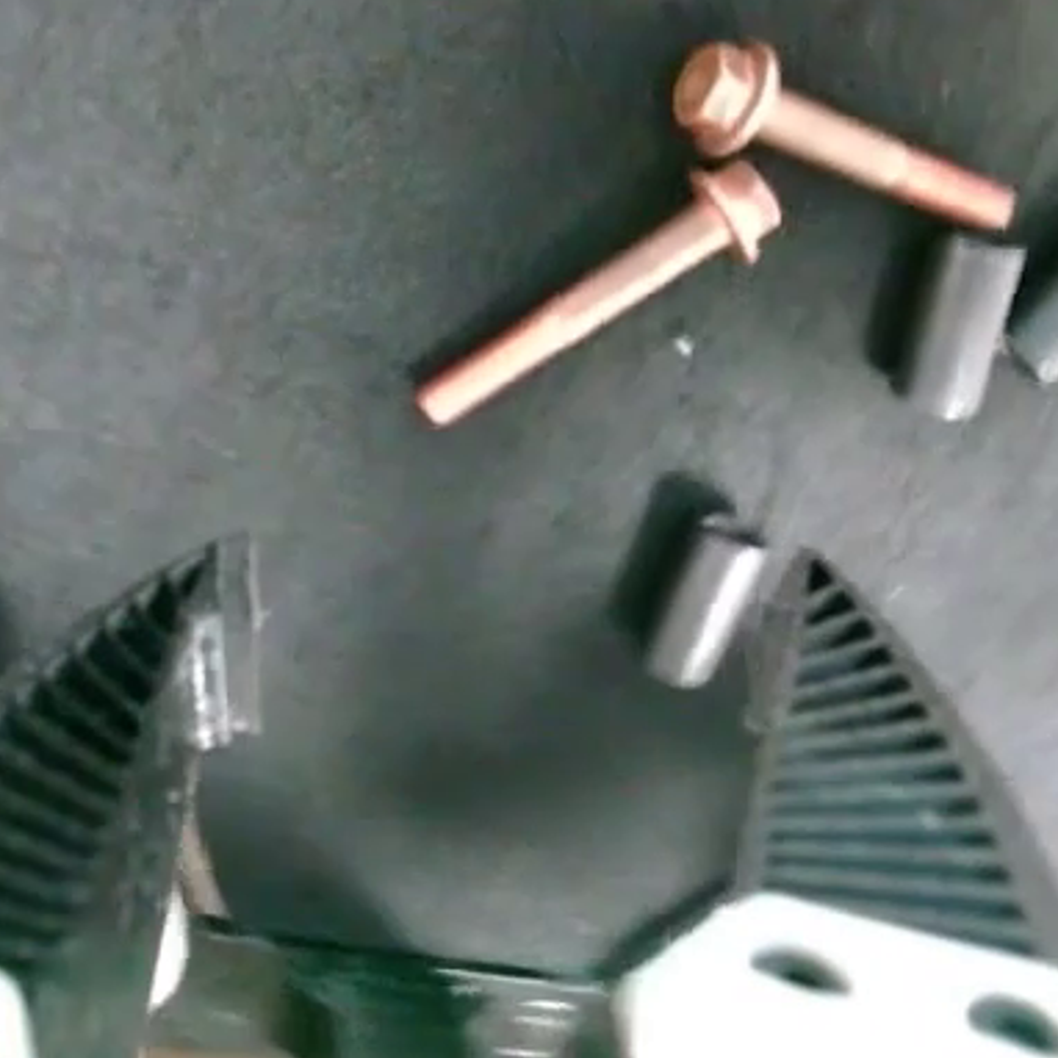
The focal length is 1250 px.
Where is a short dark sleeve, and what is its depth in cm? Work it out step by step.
Pixel: (702, 602)
Opposite edges: (671, 589), (744, 622)
Span in the image = √((744 - 671)² + (622 - 589)²) = 80 px
Physical span ≈ 1.7 cm
Distance = focal length × physical span / span in the image = 1250 × 1.7 / 80 = 26.6 cm
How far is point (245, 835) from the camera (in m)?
0.279
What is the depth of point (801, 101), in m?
0.221
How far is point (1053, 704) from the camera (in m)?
0.270
